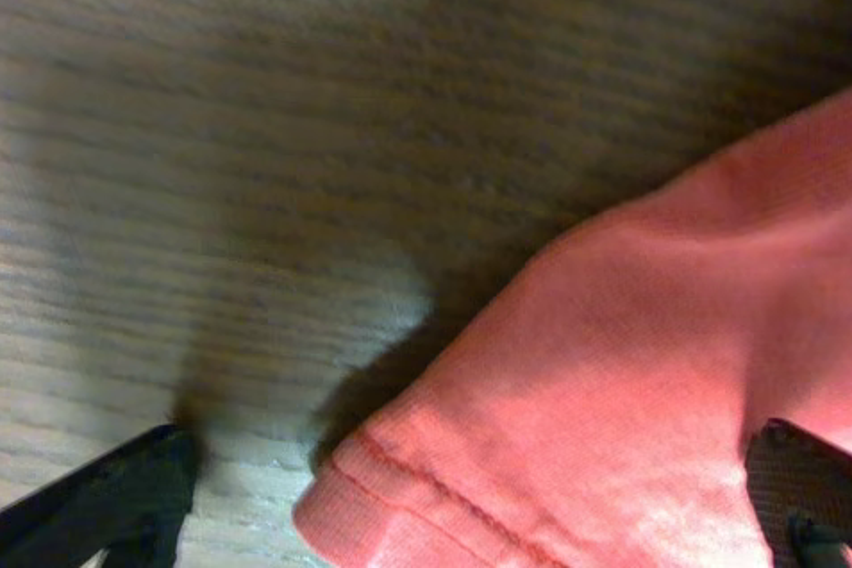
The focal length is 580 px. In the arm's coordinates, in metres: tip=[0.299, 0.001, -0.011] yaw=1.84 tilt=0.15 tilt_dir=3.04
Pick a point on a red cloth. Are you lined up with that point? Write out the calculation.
Red cloth: pixel (808, 290)
Where the gripper would land: (466, 452)
Offset right in the picture ≈ 0.052 m
Offset up in the picture ≈ 0.028 m
Picture right, in the arm's axes = (cos(yaw), sin(yaw)) = (cos(1.84), sin(1.84)) = (-0.266, 0.964)
Picture up, in the arm's axes = (-sin(yaw), cos(yaw)) = (-0.964, -0.266)
Move = offset right × picture right + offset up × picture up = 0.052 × (-0.266, 0.964) + 0.028 × (-0.964, -0.266) = (-0.041, 0.043) m
Target = tip + move = (0.299, 0.001) + (-0.041, 0.043) = (0.258, 0.044) m
Length of the move = √((-0.041)² + 0.043²) = 0.059 m
Lined up (within 0.02 m)? 0.059 ≥ 0.02, so no
